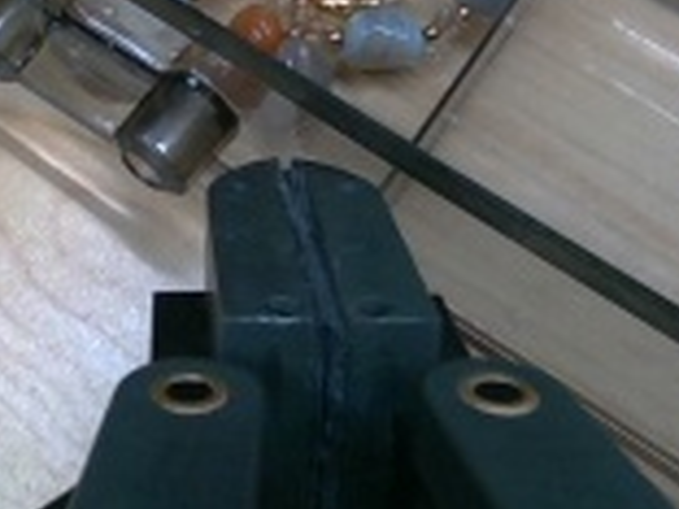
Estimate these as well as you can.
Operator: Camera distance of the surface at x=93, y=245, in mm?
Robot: 116 millimetres.
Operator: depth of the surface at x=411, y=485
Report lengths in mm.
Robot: 75 millimetres.
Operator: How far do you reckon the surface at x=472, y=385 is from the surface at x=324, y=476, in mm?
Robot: 14 millimetres.
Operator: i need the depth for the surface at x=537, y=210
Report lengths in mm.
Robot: 126 millimetres.
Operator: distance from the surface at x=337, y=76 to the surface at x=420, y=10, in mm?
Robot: 17 millimetres.
